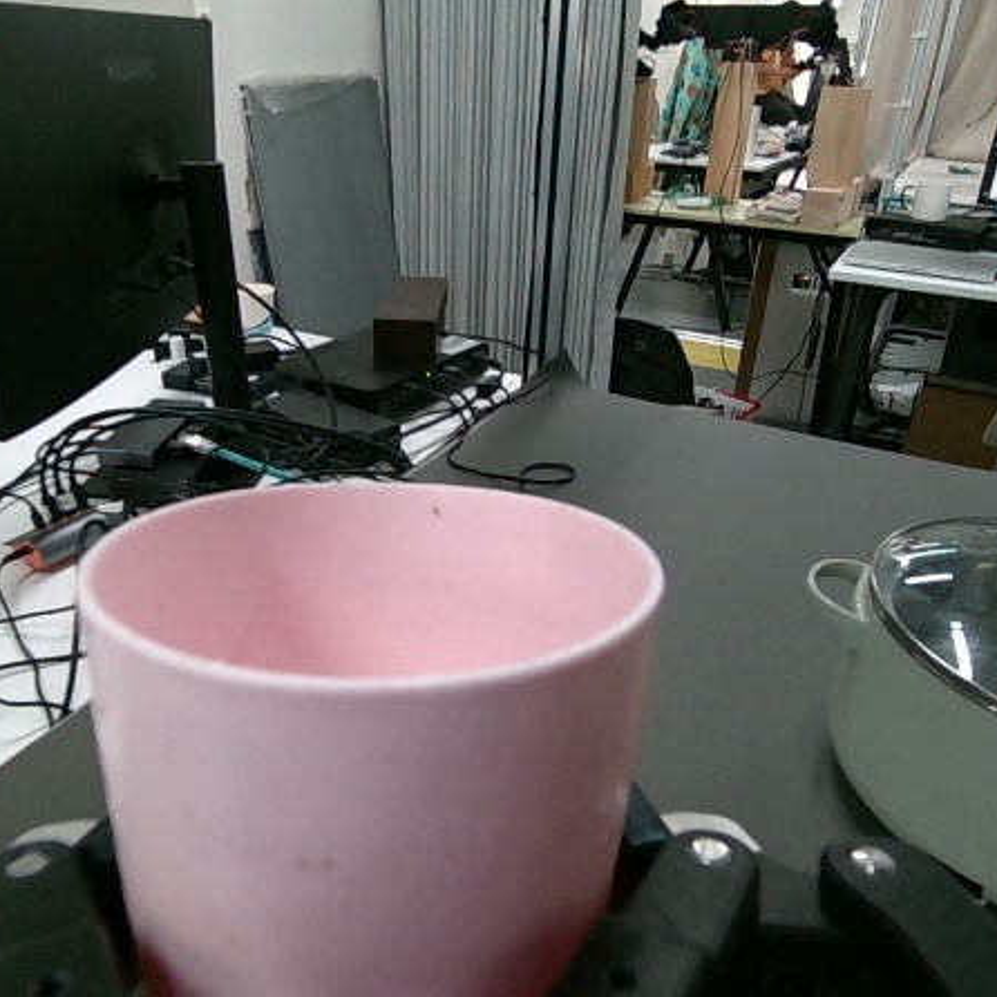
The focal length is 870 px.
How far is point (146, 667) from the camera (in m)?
0.081
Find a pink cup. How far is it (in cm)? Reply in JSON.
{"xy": [367, 689], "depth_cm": 7.5}
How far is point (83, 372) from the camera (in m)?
0.792
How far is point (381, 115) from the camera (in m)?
2.456
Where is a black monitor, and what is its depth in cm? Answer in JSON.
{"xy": [74, 112], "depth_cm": 72.6}
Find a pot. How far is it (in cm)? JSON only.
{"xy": [993, 700], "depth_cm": 43.8}
